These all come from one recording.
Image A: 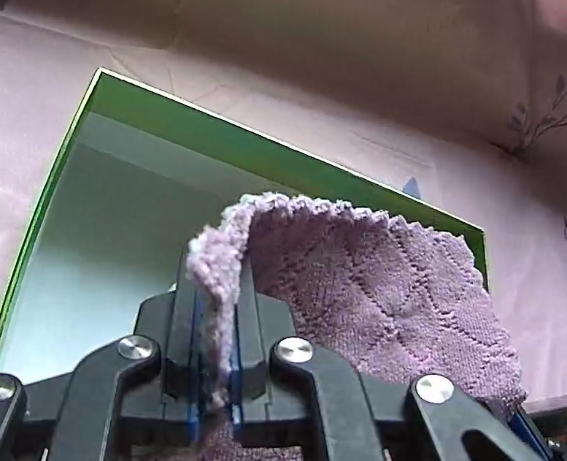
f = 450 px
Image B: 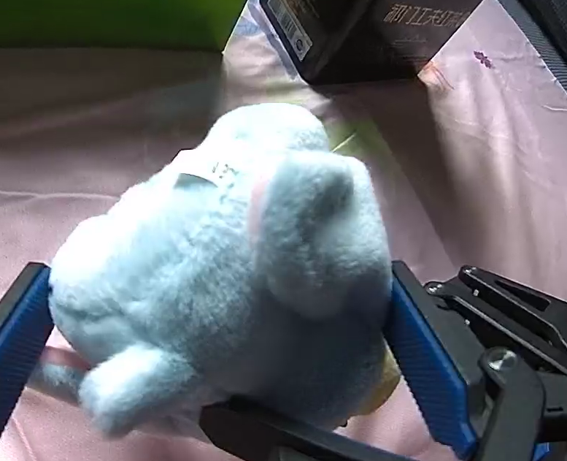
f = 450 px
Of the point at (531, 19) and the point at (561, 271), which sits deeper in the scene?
The point at (531, 19)
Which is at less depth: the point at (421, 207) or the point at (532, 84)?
The point at (421, 207)
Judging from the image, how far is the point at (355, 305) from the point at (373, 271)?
1 centimeter
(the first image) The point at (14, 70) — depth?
22 centimeters
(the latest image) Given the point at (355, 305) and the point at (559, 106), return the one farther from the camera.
The point at (559, 106)
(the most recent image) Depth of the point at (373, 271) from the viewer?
11 centimeters
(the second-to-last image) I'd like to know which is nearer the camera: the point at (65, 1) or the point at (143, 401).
The point at (143, 401)
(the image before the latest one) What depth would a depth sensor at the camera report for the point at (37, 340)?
19 centimeters
